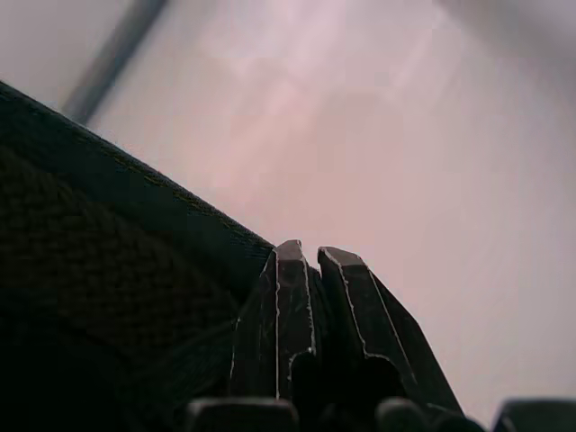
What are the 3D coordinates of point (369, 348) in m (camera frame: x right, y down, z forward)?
(0.014, 0.023, 0.061)

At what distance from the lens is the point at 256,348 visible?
0.200ft

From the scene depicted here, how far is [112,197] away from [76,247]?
2.9 centimetres

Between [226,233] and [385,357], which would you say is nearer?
[385,357]

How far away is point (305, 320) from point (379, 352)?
0.01 m

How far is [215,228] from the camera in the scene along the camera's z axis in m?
0.12

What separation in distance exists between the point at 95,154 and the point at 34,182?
0.03 m

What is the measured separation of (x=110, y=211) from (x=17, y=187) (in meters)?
0.04

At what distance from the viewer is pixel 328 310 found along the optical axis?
0.08 meters

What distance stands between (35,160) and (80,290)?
0.176 feet

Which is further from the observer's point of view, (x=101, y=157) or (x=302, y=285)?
(x=101, y=157)

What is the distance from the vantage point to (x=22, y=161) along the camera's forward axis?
0.434ft

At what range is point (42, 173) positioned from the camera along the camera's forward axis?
135 mm

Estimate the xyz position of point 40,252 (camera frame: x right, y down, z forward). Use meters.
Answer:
(-0.100, 0.015, 0.142)

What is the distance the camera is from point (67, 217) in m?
0.14

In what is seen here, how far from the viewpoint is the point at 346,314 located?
0.220 ft

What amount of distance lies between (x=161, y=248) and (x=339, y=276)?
0.08 m

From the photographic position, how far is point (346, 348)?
0.06 metres

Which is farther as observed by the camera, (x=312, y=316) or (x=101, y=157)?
(x=101, y=157)

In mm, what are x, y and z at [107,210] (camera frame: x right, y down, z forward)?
(-68, -2, 133)
